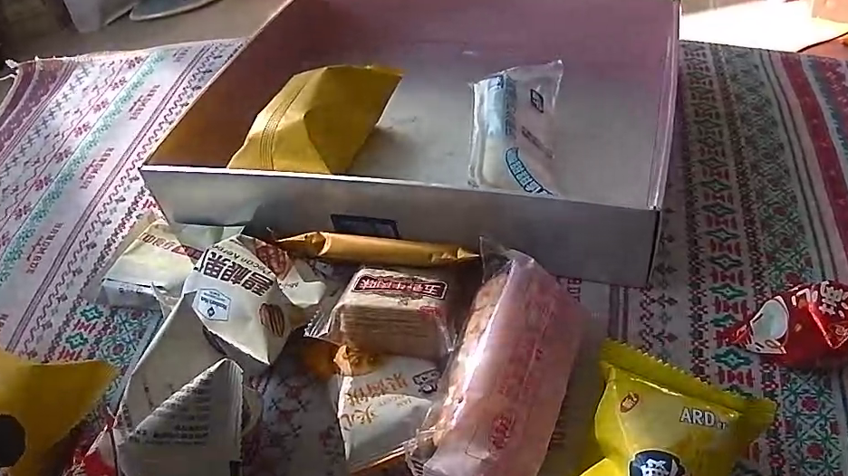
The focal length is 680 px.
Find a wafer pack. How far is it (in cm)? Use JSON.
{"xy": [394, 314], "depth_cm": 24.0}
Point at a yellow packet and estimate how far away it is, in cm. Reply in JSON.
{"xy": [315, 118], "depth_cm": 29.9}
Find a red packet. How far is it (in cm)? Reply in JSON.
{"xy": [814, 321], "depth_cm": 22.9}
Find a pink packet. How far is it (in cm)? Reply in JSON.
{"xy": [512, 385], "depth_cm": 21.5}
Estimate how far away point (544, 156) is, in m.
0.312
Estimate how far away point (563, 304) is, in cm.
23.5
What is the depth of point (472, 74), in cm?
37.8
